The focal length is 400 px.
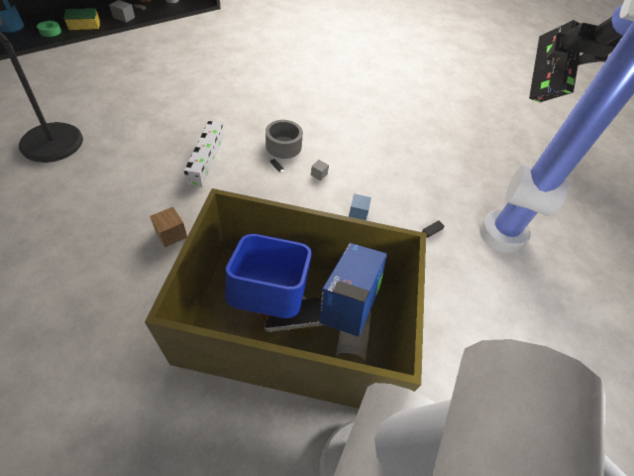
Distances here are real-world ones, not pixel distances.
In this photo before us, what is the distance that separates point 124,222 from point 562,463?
32.90 inches

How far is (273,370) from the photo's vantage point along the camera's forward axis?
59.0 centimetres

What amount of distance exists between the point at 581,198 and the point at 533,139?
0.23 metres

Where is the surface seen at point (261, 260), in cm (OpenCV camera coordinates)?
(-9.6, 3.8, 67.9)

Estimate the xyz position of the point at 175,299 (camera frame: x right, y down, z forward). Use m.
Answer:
(-0.217, 0.095, 0.608)

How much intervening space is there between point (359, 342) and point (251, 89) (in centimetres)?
83.3

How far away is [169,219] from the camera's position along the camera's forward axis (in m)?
0.80

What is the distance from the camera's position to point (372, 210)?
3.038ft

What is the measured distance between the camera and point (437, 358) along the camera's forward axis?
2.374ft

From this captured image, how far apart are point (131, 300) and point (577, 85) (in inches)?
59.87

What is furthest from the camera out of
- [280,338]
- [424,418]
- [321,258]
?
[321,258]

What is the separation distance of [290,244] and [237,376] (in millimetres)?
233

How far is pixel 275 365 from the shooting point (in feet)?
1.87

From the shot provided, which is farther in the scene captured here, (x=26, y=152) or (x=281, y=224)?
(x=26, y=152)

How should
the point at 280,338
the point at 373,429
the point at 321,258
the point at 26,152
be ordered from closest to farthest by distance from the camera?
the point at 373,429, the point at 280,338, the point at 321,258, the point at 26,152

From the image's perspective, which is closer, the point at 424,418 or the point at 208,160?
the point at 424,418

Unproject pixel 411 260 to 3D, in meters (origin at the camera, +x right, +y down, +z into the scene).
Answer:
(0.168, 0.040, 0.702)

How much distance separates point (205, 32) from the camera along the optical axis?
1.34 metres

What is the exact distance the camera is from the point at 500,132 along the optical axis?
3.790 ft

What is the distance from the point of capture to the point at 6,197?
85.1cm

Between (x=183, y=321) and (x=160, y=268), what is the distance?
166 mm

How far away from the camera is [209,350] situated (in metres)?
0.58

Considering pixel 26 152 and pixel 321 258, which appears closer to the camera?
pixel 321 258
